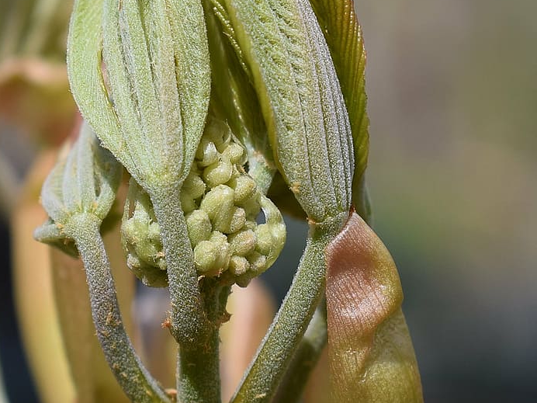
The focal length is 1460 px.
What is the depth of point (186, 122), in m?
0.122
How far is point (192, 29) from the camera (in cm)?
12.2
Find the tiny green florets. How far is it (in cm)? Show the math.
Location: (209, 218)
Edges: (128, 262), (259, 192)
Span in the image = √((259 − 128)² + (262 − 192)²) = 149 px
Actual span ≈ 1.2 cm
Distance from the camera = focal length × actual span ÷ span in the image = 1460 × 1.2 ÷ 149 = 11.8 cm
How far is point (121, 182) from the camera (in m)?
0.129
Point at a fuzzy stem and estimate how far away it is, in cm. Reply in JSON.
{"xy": [279, 339], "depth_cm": 12.4}
